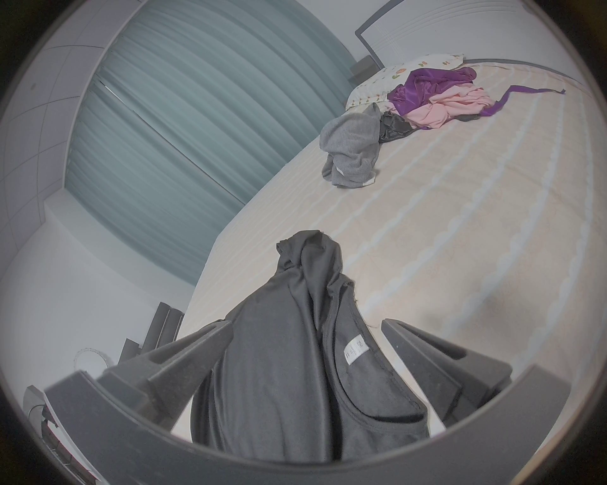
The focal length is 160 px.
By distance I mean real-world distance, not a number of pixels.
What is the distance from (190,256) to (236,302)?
77.57 inches

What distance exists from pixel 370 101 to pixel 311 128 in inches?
27.48

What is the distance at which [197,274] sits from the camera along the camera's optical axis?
2.114m

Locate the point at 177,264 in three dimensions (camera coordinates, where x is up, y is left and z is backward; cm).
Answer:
(-29.5, 175.6, -193.4)

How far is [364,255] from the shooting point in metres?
0.234

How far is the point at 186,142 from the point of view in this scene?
3.727ft

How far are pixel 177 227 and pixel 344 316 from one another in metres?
2.097

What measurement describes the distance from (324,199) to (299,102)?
1279 millimetres

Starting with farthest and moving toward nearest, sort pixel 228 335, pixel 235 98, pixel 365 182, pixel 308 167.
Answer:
pixel 235 98
pixel 308 167
pixel 365 182
pixel 228 335

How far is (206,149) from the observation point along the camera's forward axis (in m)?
1.215

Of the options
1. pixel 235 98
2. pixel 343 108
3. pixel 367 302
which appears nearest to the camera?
pixel 367 302

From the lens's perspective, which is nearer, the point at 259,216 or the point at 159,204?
the point at 259,216

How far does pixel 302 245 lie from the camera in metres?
0.298

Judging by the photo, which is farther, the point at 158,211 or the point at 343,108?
the point at 158,211

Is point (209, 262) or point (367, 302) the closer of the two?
point (367, 302)

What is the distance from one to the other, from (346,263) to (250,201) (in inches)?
44.27

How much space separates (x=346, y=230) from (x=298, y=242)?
0.090 m

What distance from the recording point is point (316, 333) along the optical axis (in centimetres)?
20.6

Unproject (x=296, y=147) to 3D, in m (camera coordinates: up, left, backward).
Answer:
(0.853, 0.062, -1.347)

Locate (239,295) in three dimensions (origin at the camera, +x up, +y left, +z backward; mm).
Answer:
(-147, 179, -434)

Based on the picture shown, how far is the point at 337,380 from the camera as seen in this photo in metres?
0.150

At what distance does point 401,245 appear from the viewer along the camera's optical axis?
20.0 cm

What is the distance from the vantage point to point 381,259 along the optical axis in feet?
0.689
